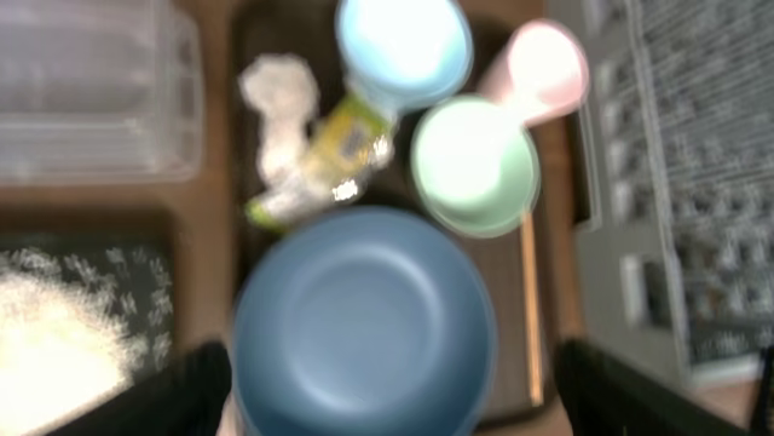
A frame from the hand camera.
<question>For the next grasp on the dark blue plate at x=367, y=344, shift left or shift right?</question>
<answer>The dark blue plate at x=367, y=344 lies to the gripper's left.</answer>
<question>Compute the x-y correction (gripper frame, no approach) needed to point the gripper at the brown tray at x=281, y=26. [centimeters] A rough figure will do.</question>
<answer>Aligning the claw with the brown tray at x=281, y=26 in gripper coordinates takes 10 centimeters to the left and 7 centimeters up.</answer>
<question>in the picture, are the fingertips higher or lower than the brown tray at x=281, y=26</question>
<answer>The fingertips are lower in the picture.</answer>
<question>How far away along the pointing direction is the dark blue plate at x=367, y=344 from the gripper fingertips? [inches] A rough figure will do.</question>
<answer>Along where the gripper points, the separation between its tips and the dark blue plate at x=367, y=344 is 7 inches.</answer>
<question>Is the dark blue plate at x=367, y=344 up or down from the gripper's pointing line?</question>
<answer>In the tool frame, pointing straight at the dark blue plate at x=367, y=344 requires the gripper to move down.</answer>
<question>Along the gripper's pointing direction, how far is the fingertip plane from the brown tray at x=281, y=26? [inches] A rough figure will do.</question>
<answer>The gripper's remaining advance to be level with the brown tray at x=281, y=26 is 13 inches.</answer>
